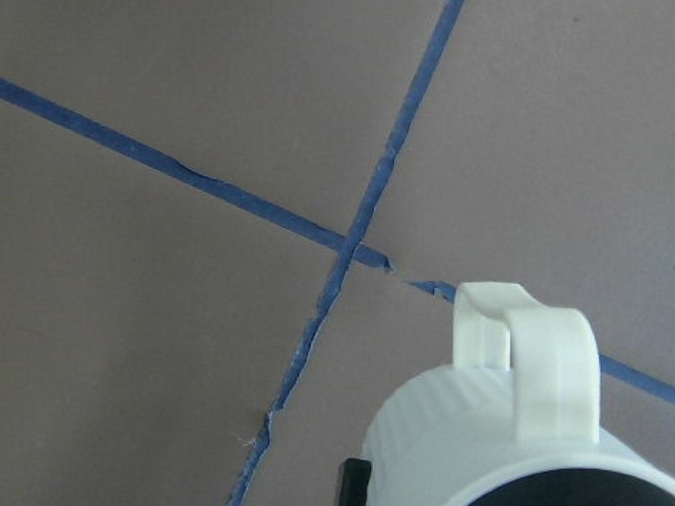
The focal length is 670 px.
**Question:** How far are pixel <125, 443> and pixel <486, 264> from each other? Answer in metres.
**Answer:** 0.235 m.

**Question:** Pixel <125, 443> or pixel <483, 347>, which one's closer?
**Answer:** Pixel <483, 347>.

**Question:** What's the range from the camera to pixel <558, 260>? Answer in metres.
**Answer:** 0.416 m.

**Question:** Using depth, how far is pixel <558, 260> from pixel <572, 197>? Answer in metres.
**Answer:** 0.040 m.

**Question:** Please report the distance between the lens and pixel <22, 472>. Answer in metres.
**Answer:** 0.362 m.

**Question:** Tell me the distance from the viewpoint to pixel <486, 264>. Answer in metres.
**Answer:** 0.407 m.

